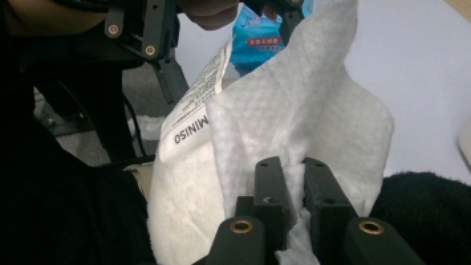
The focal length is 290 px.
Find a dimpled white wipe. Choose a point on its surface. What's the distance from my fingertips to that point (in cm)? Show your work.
Where the fingertips would meet: at (282, 175), depth ≈ 11.2 cm
Dimpled white wipe: at (293, 113), depth ≈ 12.2 cm
Ahead = object depth − fingertip depth = 12.2 − 11.2 = 1.0 cm
Right of the fingertips ≈ 0.6 cm
Down from the fingertips ≈ -2.6 cm
Distance = √(ahead² + right² + down²) = √(1.0² + 0.6² + (-2.6)²) = 2.8 cm
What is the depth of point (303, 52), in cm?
11.4
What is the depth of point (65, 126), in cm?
133.2
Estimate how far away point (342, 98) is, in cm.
13.5
